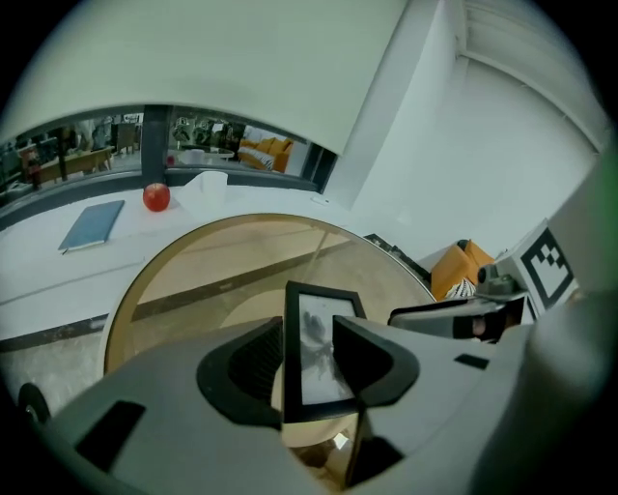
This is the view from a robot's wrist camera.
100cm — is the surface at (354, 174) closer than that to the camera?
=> Yes.
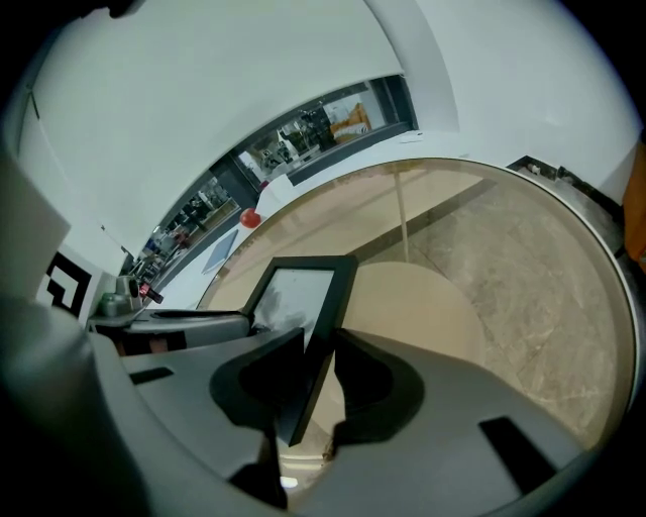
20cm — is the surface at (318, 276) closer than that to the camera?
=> Yes.
